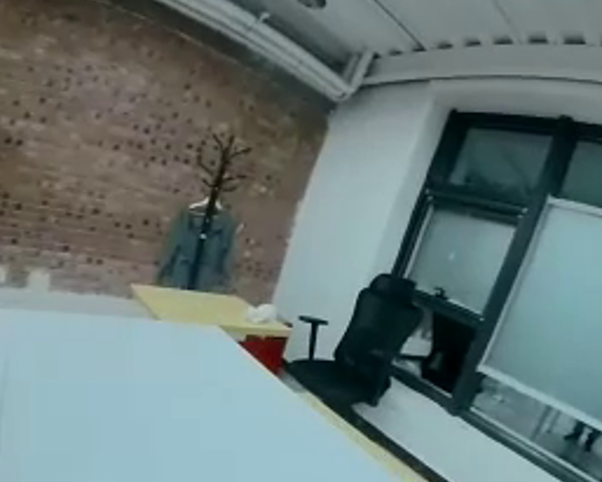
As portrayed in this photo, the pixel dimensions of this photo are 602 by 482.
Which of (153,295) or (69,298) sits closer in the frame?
(153,295)

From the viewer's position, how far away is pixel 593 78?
176.5 cm

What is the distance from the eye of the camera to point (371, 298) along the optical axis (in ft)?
7.979

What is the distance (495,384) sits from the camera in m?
2.076

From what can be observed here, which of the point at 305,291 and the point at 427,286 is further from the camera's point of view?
the point at 305,291

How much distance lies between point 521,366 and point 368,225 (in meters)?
1.589

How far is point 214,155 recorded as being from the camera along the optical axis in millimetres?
3150

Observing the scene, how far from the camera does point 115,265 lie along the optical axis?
2.846m

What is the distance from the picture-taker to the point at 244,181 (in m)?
3.344

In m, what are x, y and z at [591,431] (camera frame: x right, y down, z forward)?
(1.779, 1.050, 1.487)

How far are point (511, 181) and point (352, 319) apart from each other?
62.78 inches

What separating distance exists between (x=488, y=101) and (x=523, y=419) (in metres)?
2.378

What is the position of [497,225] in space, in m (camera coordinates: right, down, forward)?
(1.399, -0.184, 2.410)

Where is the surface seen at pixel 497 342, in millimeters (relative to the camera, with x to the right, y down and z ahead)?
(1349, 636, 2134)

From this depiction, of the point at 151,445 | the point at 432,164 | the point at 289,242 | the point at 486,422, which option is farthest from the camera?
the point at 289,242

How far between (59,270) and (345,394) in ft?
7.618

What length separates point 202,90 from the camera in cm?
299.7

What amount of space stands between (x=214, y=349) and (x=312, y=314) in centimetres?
285.3

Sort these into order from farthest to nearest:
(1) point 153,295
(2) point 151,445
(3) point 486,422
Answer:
(3) point 486,422 → (1) point 153,295 → (2) point 151,445

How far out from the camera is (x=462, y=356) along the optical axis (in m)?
2.277

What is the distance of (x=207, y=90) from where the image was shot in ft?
9.906

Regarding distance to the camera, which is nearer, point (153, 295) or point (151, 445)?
point (151, 445)

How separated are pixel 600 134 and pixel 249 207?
9.345ft
